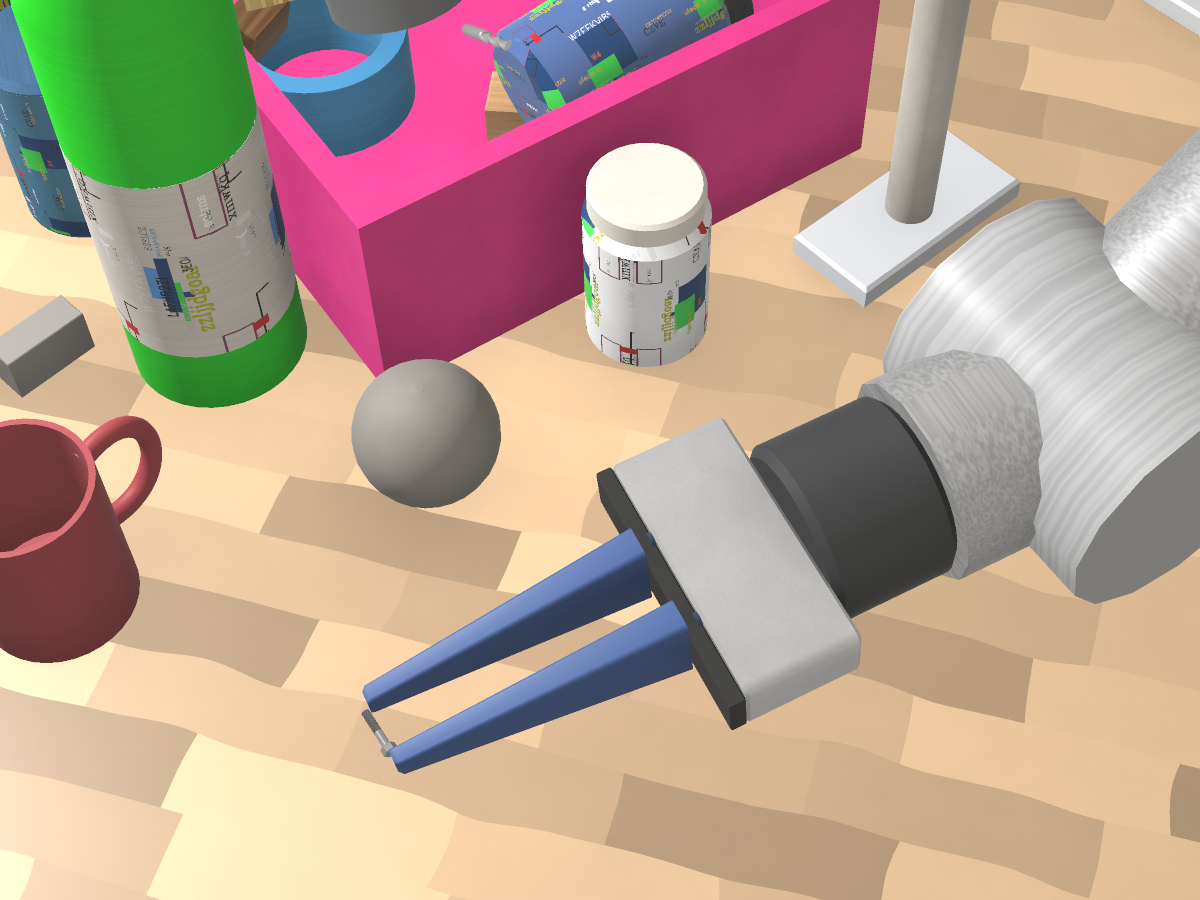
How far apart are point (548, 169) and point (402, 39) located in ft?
0.577

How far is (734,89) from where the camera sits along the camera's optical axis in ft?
3.039

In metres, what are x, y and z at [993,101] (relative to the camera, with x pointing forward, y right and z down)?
(1.049, 0.220, -0.195)

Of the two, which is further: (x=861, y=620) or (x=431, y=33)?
(x=431, y=33)

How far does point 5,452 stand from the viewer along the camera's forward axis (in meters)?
0.831

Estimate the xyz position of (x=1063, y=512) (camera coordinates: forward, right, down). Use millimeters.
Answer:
(611, 151, 20)

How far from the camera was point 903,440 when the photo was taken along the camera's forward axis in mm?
614

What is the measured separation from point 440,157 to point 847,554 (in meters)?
0.493

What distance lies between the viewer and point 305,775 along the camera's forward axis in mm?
811

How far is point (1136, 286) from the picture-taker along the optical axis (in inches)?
24.50

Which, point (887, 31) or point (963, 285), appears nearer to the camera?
point (963, 285)

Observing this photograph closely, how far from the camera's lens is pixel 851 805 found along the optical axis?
0.798 m

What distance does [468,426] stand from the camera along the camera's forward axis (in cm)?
84.9

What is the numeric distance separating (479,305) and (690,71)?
0.504 ft

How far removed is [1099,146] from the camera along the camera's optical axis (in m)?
1.026

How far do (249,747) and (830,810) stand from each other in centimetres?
25.4

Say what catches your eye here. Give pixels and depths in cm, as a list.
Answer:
- mug [83,559]: 80.5 cm
- ball [426,433]: 84.1 cm

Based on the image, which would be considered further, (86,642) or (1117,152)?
(1117,152)
